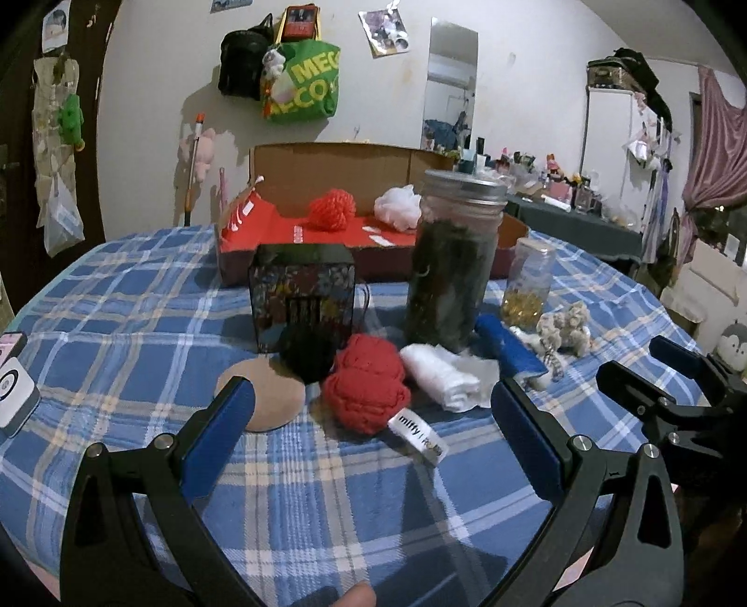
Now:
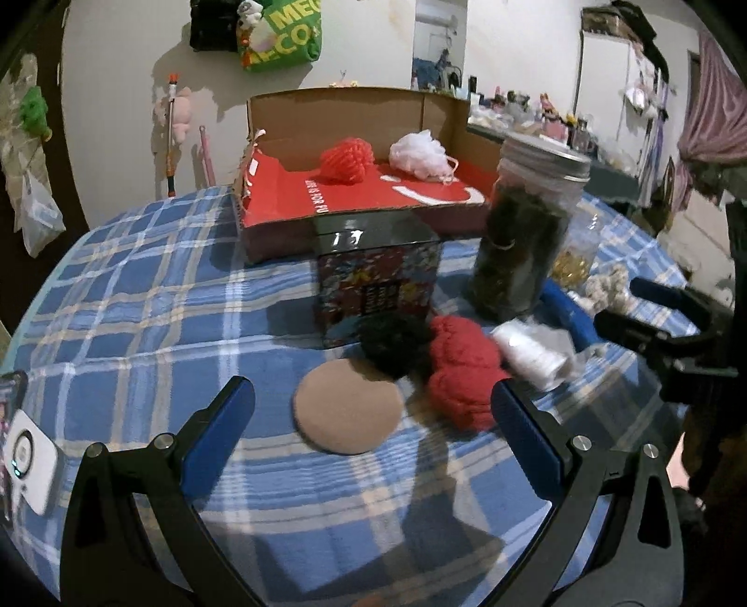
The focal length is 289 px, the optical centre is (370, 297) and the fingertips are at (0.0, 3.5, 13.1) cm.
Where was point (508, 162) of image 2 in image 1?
[430, 197]
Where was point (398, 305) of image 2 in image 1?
[320, 320]
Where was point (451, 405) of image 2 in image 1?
[335, 401]
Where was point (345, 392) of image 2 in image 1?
[257, 382]
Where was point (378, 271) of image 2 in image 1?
[297, 286]
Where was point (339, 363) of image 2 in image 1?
[261, 361]
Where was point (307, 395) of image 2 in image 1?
[227, 380]
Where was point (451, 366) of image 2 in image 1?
[344, 369]
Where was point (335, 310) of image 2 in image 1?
[264, 316]
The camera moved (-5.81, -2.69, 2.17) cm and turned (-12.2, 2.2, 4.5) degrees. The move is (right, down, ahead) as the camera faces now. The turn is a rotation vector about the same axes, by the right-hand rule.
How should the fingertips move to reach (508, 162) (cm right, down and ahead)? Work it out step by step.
Same point in image 1: (430, 197)
Lens distortion: too large to triangulate
Estimated depth ~ 14.0 cm
Right of the camera ~ 8.0 cm
Down from the camera ~ -7.8 cm
From the fingertips = (right, down, depth) - fingertips = (8.0, -7.8, 14.0) - (0.0, 3.5, 13.1) = (8.0, -11.3, 0.9) cm
Between the fingers? no
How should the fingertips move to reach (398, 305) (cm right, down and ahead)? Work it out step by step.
Same point in image 1: (320, 320)
Lens distortion: small
Corrected for the turn = (320, 320) rotated by (12.2, -2.2, -4.5) degrees = (308, 263)
Shift in x = 308 - 398 = -90 px
Pixels from centre = 308 - 370 = -62 px
Depth = (focal length * move right - pixels from centre * move ahead) / shift = (289 * (-5.81) - (-62) * 2.17) / (-90) = (-1679.09 - (-134.54)) / (-90) = -1544.55 / (-90) = 17.2 cm
Right of the camera = (x - centre x) * depth / focal length = (398 - 370) * 17.2 / 289 = 1.7 cm
Down from the camera = (y - centre y) * depth / focal length = (305 - 297) * 17.2 / 289 = 0.5 cm
From the fingertips = (right, down, depth) - fingertips = (1.7, 0.5, 17.2) - (0.0, 3.5, 13.1) = (1.7, -3.0, 4.1) cm
Between the fingers? no
